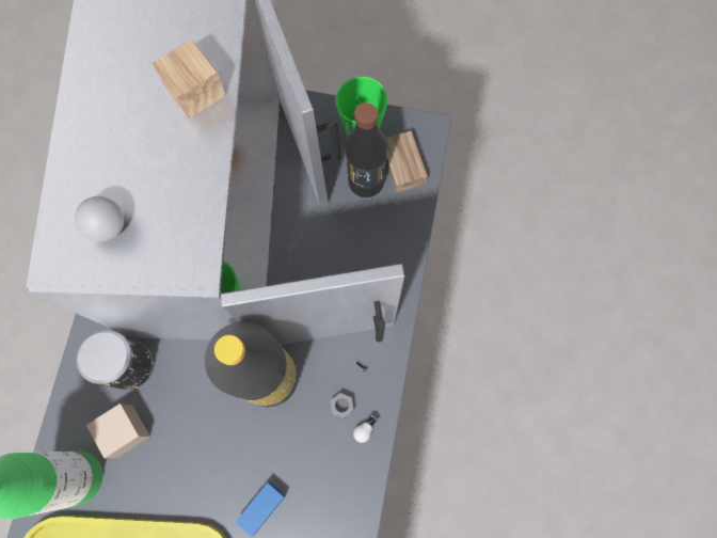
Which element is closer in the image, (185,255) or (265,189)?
(185,255)

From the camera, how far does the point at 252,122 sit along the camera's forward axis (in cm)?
111.6

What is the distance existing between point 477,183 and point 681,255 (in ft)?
1.916

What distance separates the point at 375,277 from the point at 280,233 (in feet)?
1.259

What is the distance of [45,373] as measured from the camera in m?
1.739

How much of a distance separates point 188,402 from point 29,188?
1.162 meters

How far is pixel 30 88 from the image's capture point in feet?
6.390

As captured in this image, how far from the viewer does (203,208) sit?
0.748 metres

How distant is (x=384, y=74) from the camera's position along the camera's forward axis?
1.947 meters

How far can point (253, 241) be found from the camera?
1.063 metres

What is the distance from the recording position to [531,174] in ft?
6.110

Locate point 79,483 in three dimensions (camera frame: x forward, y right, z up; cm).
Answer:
(90.4, -37.4, -28.7)

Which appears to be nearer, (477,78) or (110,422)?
(110,422)

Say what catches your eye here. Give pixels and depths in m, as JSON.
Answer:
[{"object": "bulb", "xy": [364, 430], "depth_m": 0.972}, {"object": "bottle", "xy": [366, 153], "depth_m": 0.938}, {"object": "block", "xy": [117, 430], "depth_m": 0.947}, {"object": "nut", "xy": [334, 402], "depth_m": 0.989}]

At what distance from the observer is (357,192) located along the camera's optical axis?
1.076m

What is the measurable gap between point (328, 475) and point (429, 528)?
76.3cm

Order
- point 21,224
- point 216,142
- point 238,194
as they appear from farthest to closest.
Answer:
point 21,224 > point 238,194 > point 216,142

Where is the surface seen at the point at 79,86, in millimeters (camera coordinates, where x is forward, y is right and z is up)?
(788, -326, 213)
